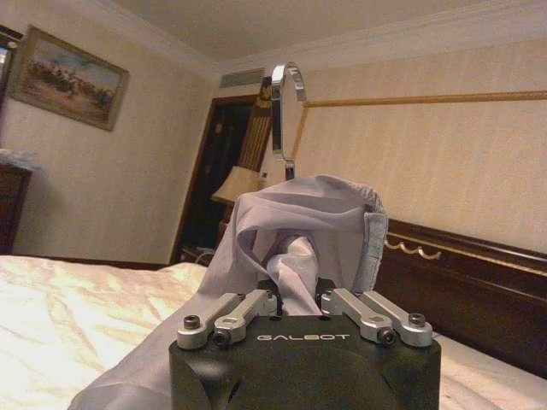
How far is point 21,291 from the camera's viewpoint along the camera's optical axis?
1.096 meters

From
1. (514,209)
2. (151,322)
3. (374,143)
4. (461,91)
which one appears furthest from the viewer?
(374,143)

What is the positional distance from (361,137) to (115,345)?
6.619 ft

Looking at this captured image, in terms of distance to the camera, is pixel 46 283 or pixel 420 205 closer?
pixel 46 283

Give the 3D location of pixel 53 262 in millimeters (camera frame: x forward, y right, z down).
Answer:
(1431, -948, 230)

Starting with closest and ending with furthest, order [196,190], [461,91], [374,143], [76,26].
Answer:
[461,91], [374,143], [76,26], [196,190]

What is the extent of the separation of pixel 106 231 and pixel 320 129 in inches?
94.39

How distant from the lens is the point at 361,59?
8.277 feet

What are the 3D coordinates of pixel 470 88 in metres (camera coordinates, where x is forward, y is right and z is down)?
(1.933, 1.135, -0.700)

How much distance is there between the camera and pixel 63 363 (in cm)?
77.8

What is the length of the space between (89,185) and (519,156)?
11.238ft

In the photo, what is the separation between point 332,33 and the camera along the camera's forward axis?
2658 millimetres

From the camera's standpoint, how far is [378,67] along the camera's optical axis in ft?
7.873

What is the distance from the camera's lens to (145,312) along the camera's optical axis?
1215mm

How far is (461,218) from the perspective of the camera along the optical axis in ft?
6.041

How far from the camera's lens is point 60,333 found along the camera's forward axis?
0.903 metres

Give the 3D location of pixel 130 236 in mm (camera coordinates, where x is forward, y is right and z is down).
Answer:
(3618, -1554, 291)

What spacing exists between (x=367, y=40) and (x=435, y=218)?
1449 mm

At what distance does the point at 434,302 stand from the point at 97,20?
140.19 inches

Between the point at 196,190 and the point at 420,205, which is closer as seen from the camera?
the point at 420,205

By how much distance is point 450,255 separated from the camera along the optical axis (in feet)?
5.887

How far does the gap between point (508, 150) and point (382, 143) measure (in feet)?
2.413

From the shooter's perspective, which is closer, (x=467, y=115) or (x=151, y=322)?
(x=151, y=322)
